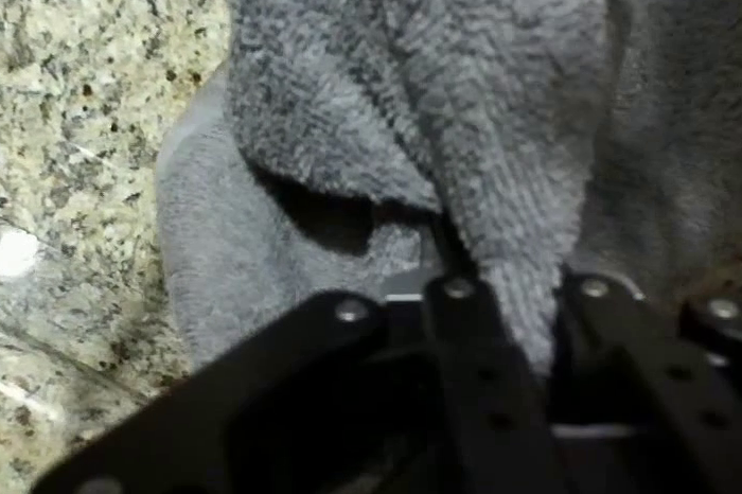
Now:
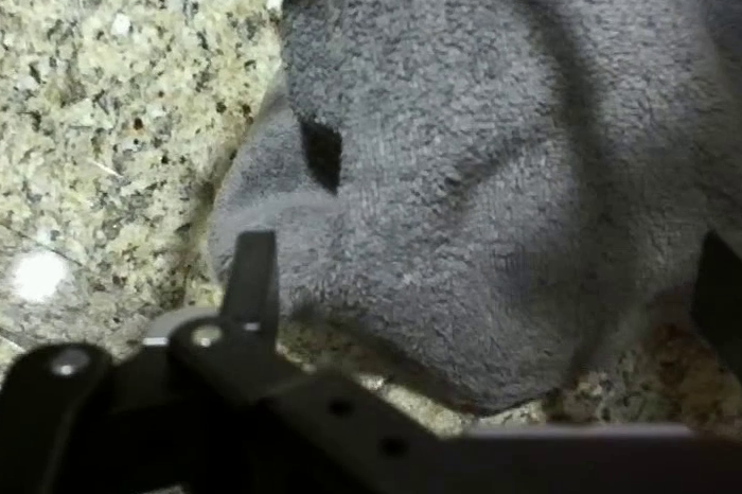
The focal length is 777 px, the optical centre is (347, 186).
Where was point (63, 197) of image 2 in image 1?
[10, 164]
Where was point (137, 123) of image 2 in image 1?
[86, 89]
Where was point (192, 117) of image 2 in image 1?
[142, 84]
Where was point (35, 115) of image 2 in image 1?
out of view
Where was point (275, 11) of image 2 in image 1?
out of view
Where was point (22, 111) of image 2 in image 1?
out of view
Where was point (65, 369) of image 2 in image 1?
on the gripper
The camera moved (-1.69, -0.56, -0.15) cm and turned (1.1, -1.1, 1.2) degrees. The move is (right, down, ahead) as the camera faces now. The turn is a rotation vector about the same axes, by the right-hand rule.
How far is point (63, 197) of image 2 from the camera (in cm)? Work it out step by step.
In image 1: (10, 164)
Lens distortion: small
With the camera's turn undone = (10, 164) rotated by (-1.1, 1.1, -1.2) degrees = (27, 186)
Disparity in x = 27 - 63 = -36 px
Pixels from centre = 27 - 347 = -320 px
Depth = (focal length × move right - pixels from centre × move ahead) / disparity = (777 × (-1.69) - (-320) × (-0.15)) / (-36) = (-1313.13 - 48) / (-36) = -1361.13 / (-36) = 37.8 cm
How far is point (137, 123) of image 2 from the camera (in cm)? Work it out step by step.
In image 1: (86, 89)
Lens distortion: small
With the camera's turn undone = (86, 89) rotated by (-1.1, 1.1, -1.2) degrees = (101, 110)
Disparity in x = 101 - 137 = -36 px
Pixels from centre = 101 - 347 = -246 px
Depth = (focal length × move right - pixels from centre × move ahead) / disparity = (777 × (-1.69) - (-246) × (-0.15)) / (-36) = (-1313.13 - 36.9) / (-36) = -1350.03 / (-36) = 37.5 cm
